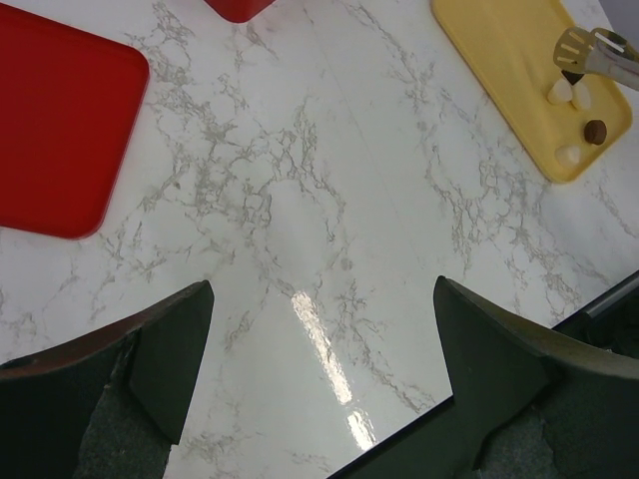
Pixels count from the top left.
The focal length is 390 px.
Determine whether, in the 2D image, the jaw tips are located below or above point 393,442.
Above
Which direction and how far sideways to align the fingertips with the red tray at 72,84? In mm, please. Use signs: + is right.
-220
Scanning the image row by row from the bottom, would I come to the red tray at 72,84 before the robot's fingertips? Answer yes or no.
No
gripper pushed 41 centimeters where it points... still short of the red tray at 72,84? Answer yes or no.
No
